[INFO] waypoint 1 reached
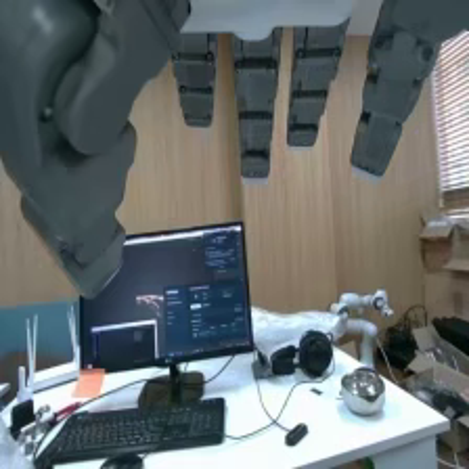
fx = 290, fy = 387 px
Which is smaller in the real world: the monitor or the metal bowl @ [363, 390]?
metal bowl
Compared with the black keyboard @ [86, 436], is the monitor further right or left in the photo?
right
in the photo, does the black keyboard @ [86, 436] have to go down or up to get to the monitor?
up
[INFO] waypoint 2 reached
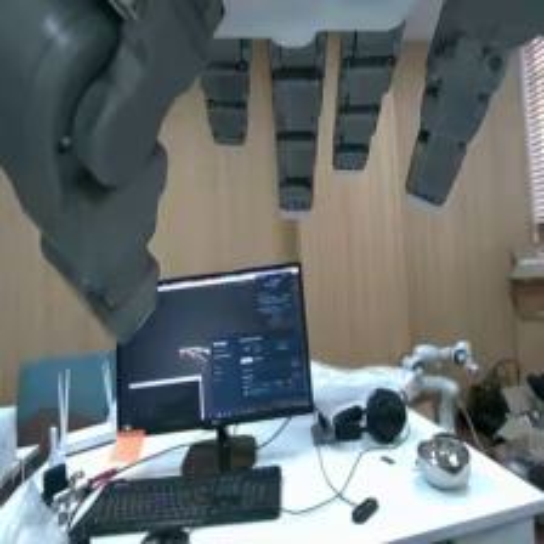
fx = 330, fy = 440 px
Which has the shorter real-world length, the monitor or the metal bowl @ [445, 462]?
metal bowl
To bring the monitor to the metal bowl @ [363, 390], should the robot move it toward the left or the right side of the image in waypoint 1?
right
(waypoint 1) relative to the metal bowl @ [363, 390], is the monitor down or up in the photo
up
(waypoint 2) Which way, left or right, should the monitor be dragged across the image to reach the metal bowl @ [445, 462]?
right
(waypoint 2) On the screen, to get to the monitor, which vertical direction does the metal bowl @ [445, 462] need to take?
up
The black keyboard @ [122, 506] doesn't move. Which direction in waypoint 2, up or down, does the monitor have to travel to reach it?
down
